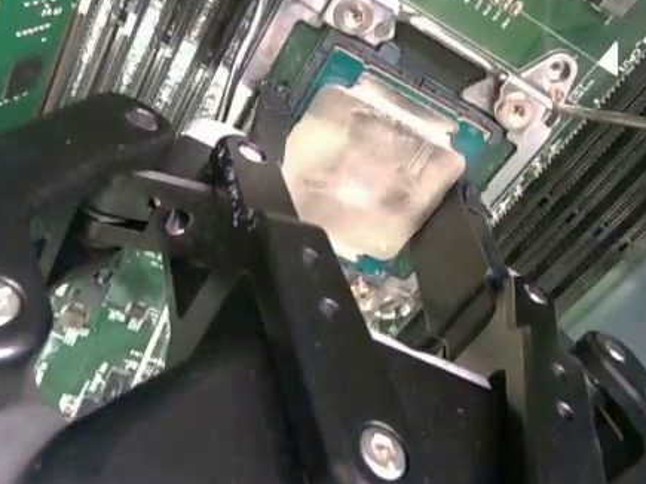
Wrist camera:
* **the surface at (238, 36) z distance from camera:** 13.4 cm.
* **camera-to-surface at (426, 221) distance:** 15.5 cm.
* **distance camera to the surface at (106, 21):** 13.0 cm.
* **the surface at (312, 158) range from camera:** 14.6 cm.
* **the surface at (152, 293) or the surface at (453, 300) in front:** The surface at (453, 300).
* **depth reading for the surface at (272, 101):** 13.7 cm.
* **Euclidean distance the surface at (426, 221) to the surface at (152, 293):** 8.7 cm.
